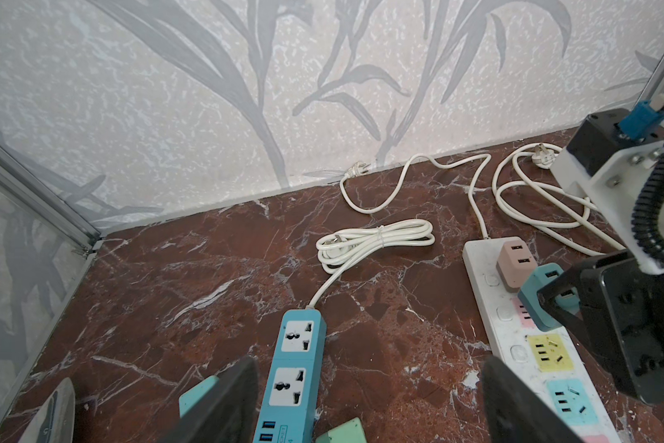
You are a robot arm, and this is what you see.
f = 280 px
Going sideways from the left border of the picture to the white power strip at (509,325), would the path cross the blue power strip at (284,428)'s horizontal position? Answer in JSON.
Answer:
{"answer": "yes"}
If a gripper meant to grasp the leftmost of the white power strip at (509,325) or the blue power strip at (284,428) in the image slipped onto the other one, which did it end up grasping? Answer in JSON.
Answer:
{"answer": "the white power strip"}
